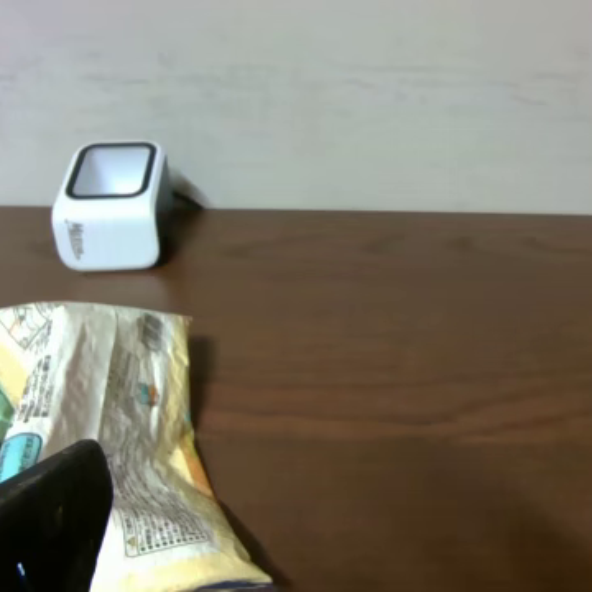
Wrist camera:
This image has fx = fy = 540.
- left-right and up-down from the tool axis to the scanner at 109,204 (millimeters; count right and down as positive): -227, 47
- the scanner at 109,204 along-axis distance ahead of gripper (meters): 0.368
